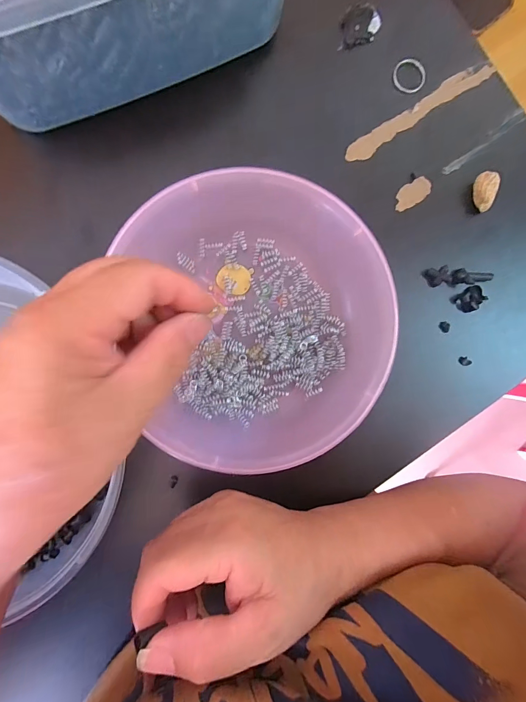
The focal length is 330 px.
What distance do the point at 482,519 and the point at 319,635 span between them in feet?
0.501

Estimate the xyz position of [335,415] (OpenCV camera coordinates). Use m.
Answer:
(0.049, 0.044, 0.227)

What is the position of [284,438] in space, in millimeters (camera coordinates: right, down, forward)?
(15, 60, 227)

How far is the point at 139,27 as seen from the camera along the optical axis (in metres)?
0.198

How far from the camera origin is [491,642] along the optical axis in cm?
15.6

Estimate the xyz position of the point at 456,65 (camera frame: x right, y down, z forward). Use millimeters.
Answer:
(150, -221, 258)

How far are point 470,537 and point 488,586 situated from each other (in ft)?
0.176

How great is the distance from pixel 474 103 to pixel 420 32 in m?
0.068

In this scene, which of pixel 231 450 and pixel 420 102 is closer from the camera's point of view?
pixel 231 450

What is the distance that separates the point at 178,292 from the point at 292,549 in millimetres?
143

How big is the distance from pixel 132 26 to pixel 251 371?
22.2cm

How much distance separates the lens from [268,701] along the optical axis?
0.157m

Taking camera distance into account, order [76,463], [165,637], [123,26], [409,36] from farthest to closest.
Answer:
[409,36], [123,26], [165,637], [76,463]

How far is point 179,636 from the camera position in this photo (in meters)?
0.151

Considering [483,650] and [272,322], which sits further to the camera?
[272,322]

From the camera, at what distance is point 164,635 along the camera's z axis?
0.153 metres

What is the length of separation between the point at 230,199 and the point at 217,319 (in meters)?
0.083

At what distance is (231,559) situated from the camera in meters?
0.159

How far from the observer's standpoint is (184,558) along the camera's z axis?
0.156m

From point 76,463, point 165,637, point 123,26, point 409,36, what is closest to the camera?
point 76,463

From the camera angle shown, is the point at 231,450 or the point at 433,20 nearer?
the point at 231,450

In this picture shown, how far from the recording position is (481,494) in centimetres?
26.9

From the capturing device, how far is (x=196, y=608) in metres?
0.193
